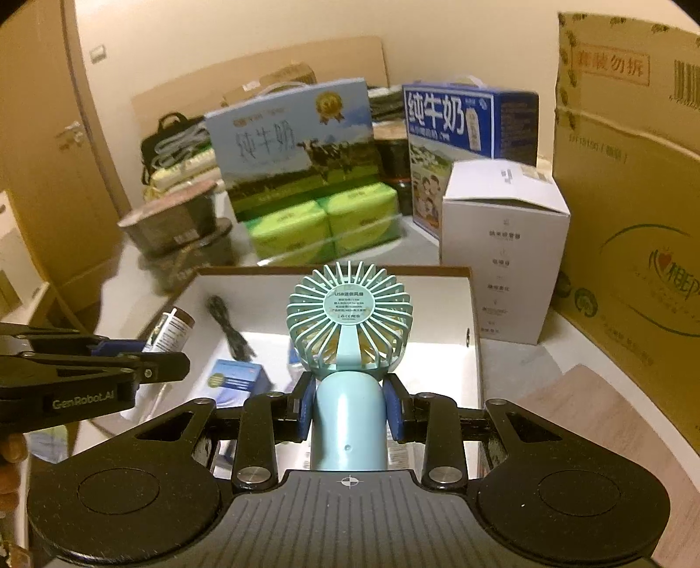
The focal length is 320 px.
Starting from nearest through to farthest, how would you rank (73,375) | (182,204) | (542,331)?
(73,375) < (542,331) < (182,204)

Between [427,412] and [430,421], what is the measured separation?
16 mm

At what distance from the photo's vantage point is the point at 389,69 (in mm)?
1497

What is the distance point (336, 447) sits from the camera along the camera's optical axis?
0.346 feet

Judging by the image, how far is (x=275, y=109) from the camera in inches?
17.78

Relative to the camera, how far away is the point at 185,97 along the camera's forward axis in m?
1.19

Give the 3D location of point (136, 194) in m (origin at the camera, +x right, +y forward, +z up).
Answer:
(-1.121, 1.401, 0.572)

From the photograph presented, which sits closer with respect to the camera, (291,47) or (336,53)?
(291,47)

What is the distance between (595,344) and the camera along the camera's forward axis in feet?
1.12

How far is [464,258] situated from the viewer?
13.01 inches

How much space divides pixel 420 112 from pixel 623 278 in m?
0.40

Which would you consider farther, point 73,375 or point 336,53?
point 336,53

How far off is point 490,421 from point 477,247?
272 millimetres

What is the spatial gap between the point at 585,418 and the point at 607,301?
0.14m

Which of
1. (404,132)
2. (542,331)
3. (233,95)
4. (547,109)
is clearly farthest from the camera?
(233,95)

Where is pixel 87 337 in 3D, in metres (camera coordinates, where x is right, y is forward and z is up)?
(-0.173, 0.166, -0.023)

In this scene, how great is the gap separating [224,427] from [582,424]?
0.36 m

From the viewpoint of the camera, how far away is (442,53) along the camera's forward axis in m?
1.10

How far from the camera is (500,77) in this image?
2.997 ft

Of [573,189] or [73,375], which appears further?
[573,189]

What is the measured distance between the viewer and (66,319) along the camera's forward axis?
4.000ft

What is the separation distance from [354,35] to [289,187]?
144.6 cm

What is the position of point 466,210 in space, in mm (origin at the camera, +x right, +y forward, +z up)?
(115, 296, 90)
